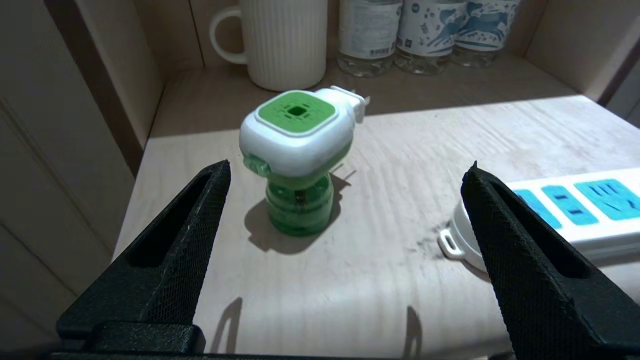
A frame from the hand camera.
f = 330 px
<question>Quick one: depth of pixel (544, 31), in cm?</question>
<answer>About 40.5 centimetres</answer>
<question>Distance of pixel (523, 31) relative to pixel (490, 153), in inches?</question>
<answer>About 10.3 inches</answer>
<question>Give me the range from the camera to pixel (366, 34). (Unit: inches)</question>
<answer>About 14.0 inches</answer>
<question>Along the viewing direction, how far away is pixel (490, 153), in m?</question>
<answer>About 0.283 metres</answer>
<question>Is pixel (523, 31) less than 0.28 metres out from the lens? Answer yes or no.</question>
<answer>No</answer>
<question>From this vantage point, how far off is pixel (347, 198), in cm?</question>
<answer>About 24.3 centimetres</answer>
